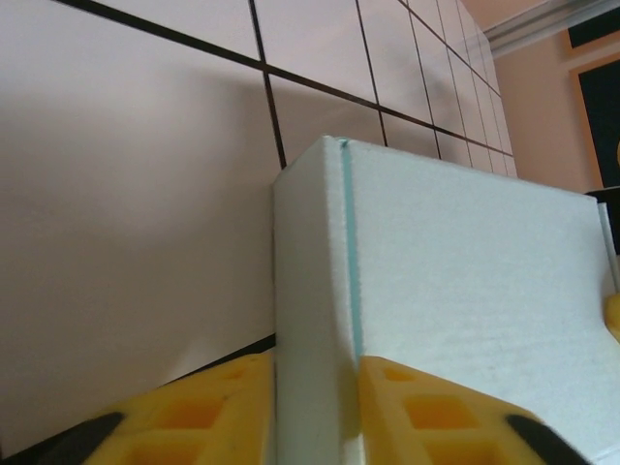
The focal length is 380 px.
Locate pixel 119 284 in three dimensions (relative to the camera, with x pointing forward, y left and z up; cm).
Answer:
(9.2, 4.5, -1.2)

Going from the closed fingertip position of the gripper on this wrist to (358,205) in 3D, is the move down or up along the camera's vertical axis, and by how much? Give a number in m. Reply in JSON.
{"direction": "up", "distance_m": 0.042}

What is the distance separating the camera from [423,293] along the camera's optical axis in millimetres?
113

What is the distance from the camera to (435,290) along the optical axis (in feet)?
0.381

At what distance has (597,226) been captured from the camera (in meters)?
0.178

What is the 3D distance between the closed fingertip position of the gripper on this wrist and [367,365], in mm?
16

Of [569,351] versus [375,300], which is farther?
[569,351]

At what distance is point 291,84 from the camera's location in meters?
0.161

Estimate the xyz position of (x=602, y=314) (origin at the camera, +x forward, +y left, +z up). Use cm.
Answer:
(16.4, -12.7, -3.4)

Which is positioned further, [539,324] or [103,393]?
[539,324]

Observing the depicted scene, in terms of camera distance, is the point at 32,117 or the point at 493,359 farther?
the point at 493,359

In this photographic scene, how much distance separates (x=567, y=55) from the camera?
0.625 metres

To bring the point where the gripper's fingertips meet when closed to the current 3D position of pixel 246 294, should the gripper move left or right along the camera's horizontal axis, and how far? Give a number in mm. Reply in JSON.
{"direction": "left", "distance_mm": 21}

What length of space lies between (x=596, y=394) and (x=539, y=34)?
2.247 ft

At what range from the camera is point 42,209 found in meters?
0.081

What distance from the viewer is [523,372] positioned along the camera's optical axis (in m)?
0.130

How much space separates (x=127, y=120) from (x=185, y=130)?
1.8cm

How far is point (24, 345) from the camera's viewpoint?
0.246 ft

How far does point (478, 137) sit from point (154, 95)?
1.356 feet

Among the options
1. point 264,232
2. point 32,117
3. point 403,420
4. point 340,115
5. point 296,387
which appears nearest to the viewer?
point 403,420

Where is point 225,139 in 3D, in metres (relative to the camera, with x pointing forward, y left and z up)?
(0.127, 0.027, 0.031)

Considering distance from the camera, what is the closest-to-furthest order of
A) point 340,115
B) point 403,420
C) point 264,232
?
point 403,420 → point 264,232 → point 340,115

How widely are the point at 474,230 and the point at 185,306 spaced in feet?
0.321

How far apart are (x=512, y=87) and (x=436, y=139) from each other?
1.574 feet

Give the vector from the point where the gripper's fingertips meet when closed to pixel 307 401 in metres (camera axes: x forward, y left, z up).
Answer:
(0.009, 0.002, -0.010)

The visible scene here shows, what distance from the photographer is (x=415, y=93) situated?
11.28 inches
